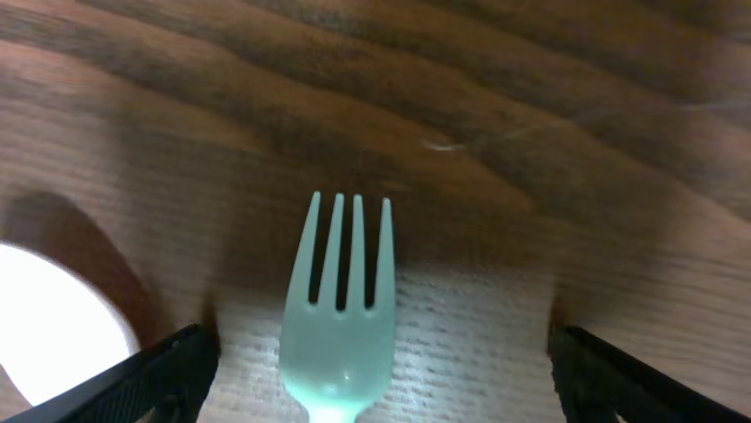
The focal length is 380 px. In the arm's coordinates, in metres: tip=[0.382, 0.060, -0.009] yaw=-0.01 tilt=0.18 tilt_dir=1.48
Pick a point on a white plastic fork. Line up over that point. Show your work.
White plastic fork: pixel (337, 342)
Spot straight below the gripper: (374, 347)
Gap right in the image ≈ -0.008 m
Gap up in the image ≈ 0.009 m
Image right, in the arm's axes = (cos(yaw), sin(yaw)) = (cos(-0.01), sin(-0.01)) = (1.000, -0.010)
Image up, in the arm's axes = (-sin(yaw), cos(yaw)) = (0.010, 1.000)
Move = gap right * image right + gap up * image up = -0.008 * (1.000, -0.010) + 0.009 * (0.010, 1.000) = (-0.008, 0.009) m
New position = tip + move = (0.382, 0.060) + (-0.008, 0.009) = (0.374, 0.069) m
Length of the move = sqrt((-0.008)^2 + 0.009^2) = 0.012 m
Lined up to begin with (within 0.02 m)? 0.012 < 0.02, so yes
